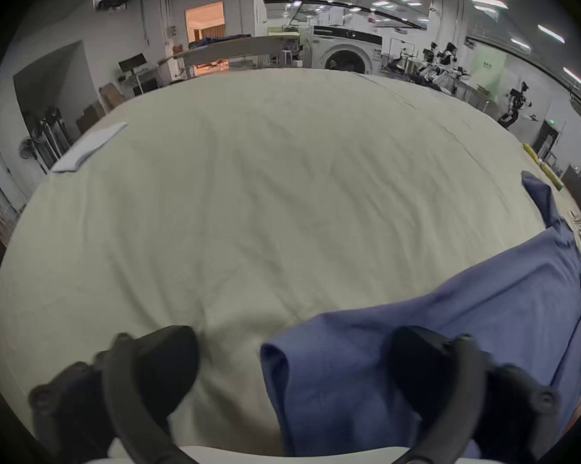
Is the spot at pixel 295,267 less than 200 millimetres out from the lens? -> yes
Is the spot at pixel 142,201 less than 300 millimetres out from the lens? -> yes
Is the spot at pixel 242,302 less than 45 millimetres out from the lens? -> no
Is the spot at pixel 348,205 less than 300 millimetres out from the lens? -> yes
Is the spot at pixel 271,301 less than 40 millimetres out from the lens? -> no
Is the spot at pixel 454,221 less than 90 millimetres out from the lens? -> no
